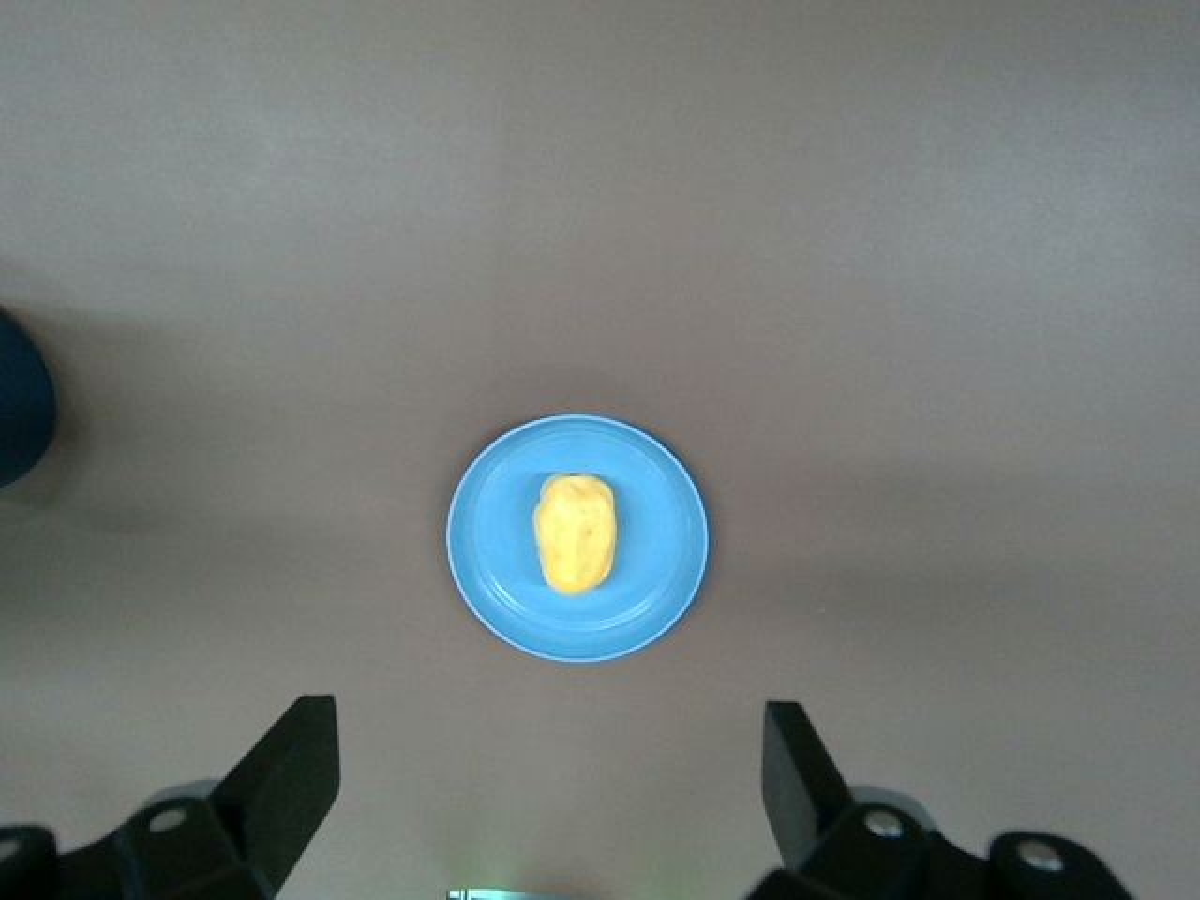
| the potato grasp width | 5.8 cm |
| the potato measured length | 8.6 cm |
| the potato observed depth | 51.4 cm |
